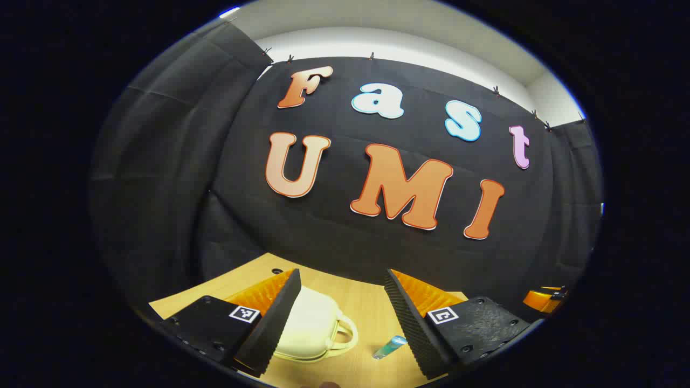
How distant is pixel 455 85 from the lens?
1.958 ft

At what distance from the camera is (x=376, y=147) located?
703 mm

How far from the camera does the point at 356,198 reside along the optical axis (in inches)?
29.64

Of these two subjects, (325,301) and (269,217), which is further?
(269,217)

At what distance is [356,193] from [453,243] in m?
0.55

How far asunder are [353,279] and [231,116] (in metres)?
1.29

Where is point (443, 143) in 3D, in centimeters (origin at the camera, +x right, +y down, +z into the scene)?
(45.0, -27.8, 65.6)

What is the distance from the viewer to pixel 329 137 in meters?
0.74

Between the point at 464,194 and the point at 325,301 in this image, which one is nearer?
the point at 325,301

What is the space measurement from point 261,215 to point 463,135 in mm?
1123

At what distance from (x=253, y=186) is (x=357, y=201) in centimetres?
55.4

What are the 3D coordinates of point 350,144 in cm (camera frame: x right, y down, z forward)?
(2.9, -26.6, 73.1)

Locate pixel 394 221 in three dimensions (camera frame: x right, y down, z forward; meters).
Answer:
(0.222, 0.119, 0.734)

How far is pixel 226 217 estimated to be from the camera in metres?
0.85

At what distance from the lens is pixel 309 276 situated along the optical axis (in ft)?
2.73

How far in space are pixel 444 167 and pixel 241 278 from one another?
1074 millimetres

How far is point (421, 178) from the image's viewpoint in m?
0.68

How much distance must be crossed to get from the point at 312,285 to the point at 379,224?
482 millimetres

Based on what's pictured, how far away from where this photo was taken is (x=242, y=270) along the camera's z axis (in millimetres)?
662

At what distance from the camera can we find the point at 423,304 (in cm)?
8.1

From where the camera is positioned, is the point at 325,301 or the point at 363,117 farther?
the point at 363,117
